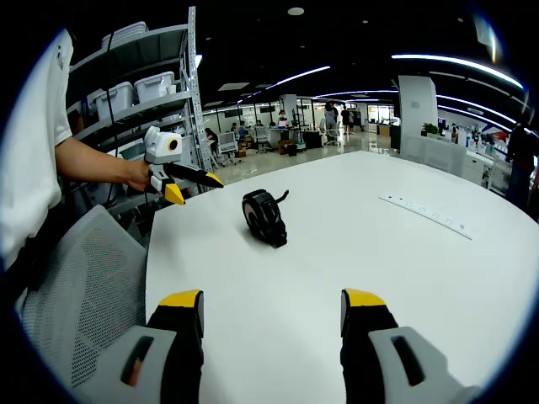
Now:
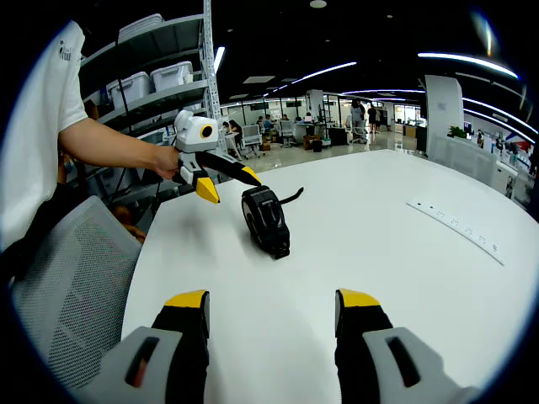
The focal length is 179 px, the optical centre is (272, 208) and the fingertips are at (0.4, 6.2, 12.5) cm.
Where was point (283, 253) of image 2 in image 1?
[282, 242]
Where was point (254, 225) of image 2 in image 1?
[257, 222]
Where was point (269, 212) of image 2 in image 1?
[269, 209]
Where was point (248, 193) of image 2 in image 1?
[249, 195]
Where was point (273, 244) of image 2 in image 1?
[273, 236]
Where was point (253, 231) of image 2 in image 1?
[254, 227]
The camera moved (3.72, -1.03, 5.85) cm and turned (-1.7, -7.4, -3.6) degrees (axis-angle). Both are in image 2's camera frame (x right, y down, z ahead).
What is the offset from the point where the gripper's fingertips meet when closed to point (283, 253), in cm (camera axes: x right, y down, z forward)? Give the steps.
In image 1: (282, 242)
Lens distortion: small
With the camera's turn undone = (282, 242) rotated by (1.7, 7.4, 3.6) degrees = (303, 238)
Disparity in x = 303 - 283 = 20 px
Pixels from centre = 303 - 272 = 31 px
Depth = (focal length * move right - pixels from centre * move ahead) / disparity = (179 * 3.72 - 31 * 5.85) / 20 = (665.88 - 181.35) / 20 = 484.53 / 20 = 24.2 cm
Right of the camera ~ 1.6 cm
Down from the camera ~ 6.3 cm
Offset = (right, down, depth) - fingertips = (1.6, 6.3, 24.2) - (0.4, 6.2, 12.5) = (1.2, 0.1, 11.7) cm
Between the fingers? no
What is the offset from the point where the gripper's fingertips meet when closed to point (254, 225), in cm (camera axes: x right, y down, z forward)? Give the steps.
In image 1: (257, 222)
Lens distortion: small
With the camera's turn undone = (257, 222) rotated by (1.7, 7.4, 3.6) degrees = (279, 216)
Disparity in x = 279 - 254 = 25 px
Pixels from centre = 279 - 272 = 7 px
Depth = (focal length * move right - pixels from centre * move ahead) / disparity = (179 * 3.72 - 7 * 5.85) / 25 = (665.88 - 40.95) / 25 = 624.93 / 25 = 25.0 cm
Right of the camera = (x - centre x) * depth / focal length = (254 - 272) * 25.0 / 179 = -2.5 cm
Down from the camera = (y - centre y) * depth / focal length = (225 - 208) * 25.0 / 179 = 2.4 cm
Offset = (right, down, depth) - fingertips = (-2.5, 2.4, 25.0) - (0.4, 6.2, 12.5) = (-2.9, -3.8, 12.5) cm
Between the fingers? no
